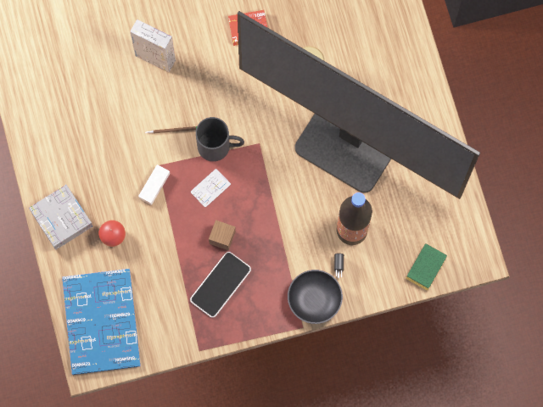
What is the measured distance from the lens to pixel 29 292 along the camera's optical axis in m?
5.114

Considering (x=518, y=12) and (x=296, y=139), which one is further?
(x=518, y=12)

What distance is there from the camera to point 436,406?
503.9 cm

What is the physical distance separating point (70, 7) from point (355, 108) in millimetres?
849

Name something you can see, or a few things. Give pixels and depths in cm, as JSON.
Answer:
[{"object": "box", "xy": [60, 217], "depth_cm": 430.3}, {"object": "plug", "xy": [338, 264], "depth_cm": 428.2}]

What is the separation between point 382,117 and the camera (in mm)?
4017

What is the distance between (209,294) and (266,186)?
0.304 m

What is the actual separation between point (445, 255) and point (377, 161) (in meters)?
0.290

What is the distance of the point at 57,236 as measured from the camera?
4.291 m

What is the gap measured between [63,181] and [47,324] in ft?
2.749

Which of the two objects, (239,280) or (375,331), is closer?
(239,280)

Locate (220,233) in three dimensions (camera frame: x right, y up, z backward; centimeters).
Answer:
(-12.3, -7.2, -428.2)

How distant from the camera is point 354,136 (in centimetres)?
427.0

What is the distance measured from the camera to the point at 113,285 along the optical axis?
429.0cm

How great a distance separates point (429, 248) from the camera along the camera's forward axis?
14.091ft

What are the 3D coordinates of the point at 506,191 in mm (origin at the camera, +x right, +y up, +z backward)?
(683, 36, -5196)

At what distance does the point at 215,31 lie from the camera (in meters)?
4.463
